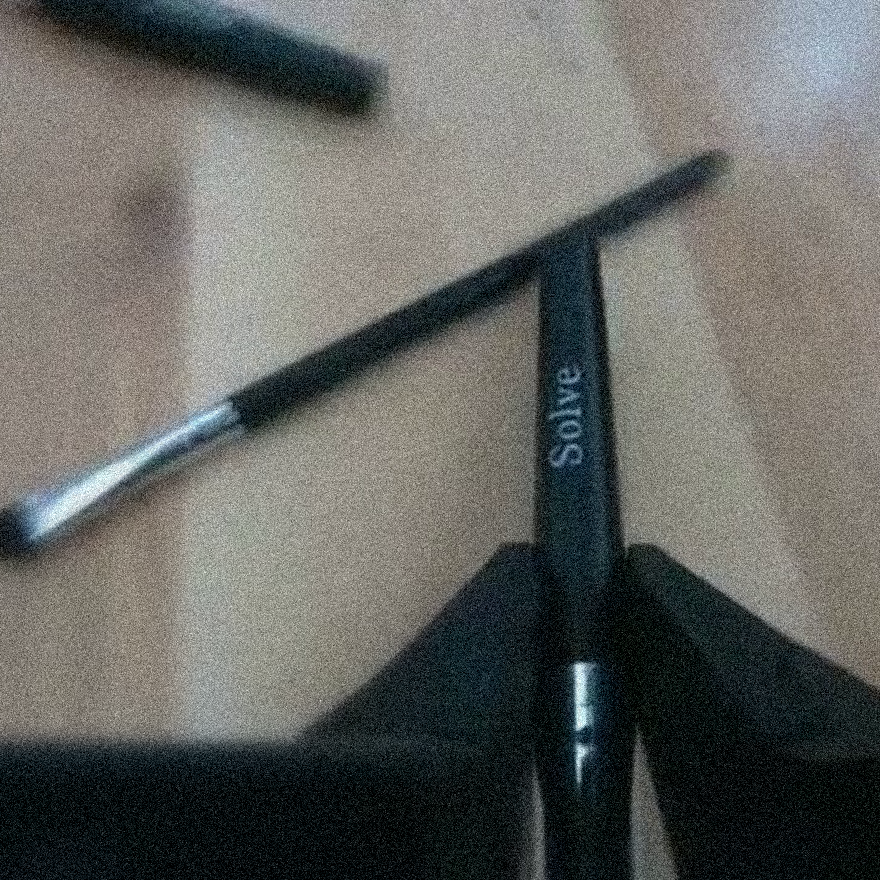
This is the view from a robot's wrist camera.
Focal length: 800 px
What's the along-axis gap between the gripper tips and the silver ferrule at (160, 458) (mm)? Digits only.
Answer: 10
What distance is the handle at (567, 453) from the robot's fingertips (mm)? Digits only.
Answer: 19
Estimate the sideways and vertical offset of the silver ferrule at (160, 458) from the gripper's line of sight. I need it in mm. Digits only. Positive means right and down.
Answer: -61, -15
